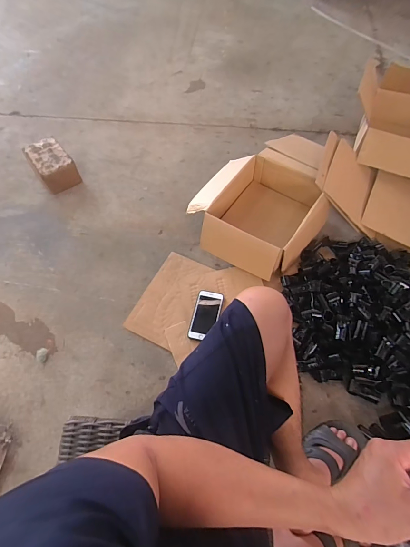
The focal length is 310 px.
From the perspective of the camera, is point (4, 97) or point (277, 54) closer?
point (4, 97)

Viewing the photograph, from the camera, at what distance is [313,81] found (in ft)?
5.446

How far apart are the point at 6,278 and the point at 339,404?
1086 mm

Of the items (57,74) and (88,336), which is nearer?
(88,336)

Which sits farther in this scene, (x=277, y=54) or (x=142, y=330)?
(x=277, y=54)

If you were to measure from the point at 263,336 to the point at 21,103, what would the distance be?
176.1 cm

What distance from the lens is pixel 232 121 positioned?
1450 mm

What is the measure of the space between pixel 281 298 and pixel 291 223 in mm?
563

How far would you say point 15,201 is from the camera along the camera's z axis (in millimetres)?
1194

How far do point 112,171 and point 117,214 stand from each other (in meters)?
0.263

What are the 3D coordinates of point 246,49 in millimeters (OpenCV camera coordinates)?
(247, -1333, 1830)

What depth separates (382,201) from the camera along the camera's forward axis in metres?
1.205

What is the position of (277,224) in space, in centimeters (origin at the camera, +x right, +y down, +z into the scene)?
(25.6, -17.2, 108.6)

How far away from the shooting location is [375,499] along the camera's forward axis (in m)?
0.319

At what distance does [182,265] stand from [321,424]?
0.600m

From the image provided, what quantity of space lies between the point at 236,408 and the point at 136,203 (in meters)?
0.878

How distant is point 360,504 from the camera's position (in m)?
0.323

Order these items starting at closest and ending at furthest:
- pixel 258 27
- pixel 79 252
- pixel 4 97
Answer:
pixel 79 252 → pixel 4 97 → pixel 258 27

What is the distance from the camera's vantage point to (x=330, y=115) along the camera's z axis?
149.7 cm

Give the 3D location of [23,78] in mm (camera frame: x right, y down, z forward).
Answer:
(-999, -1069, 1690)

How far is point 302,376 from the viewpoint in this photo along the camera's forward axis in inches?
32.98

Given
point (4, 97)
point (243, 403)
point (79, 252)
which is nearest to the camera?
point (243, 403)

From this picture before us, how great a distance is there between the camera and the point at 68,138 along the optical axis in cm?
136.9
